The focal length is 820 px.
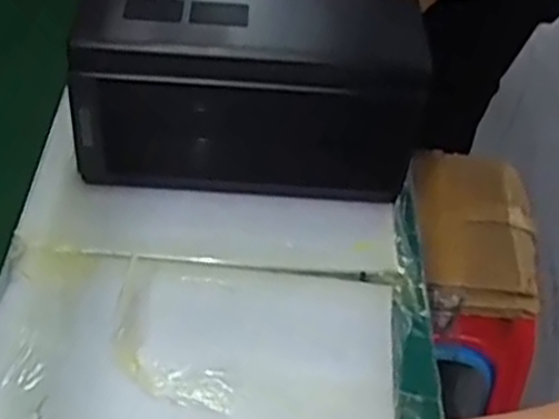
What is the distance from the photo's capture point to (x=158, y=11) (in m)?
0.81

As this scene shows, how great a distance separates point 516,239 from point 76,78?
710 mm

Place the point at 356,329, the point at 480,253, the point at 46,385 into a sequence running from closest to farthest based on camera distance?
the point at 46,385 < the point at 356,329 < the point at 480,253

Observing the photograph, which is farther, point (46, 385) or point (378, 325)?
point (378, 325)

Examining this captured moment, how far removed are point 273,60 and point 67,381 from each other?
0.36 metres

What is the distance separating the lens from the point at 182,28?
0.80 metres

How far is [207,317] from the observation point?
762mm

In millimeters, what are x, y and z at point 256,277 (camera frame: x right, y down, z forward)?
(-24, 69, 827)

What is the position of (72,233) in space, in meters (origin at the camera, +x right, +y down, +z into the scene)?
(-0.219, 0.026, 0.856)

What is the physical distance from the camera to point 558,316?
5.457ft

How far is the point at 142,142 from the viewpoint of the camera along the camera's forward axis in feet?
2.75

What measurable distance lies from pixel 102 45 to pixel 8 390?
0.34 metres

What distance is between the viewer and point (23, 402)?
2.349 ft

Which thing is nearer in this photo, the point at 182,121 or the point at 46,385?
the point at 46,385

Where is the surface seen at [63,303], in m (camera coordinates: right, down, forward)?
(-0.208, 0.091, 0.780)

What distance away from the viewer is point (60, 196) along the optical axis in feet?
2.86

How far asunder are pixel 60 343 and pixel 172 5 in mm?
350

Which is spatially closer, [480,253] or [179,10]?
[179,10]

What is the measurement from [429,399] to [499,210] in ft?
1.67

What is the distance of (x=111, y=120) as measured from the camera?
81.8 centimetres

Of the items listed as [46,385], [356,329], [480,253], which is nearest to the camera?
[46,385]

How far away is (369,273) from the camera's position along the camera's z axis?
2.789 feet

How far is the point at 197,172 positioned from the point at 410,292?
0.834 feet
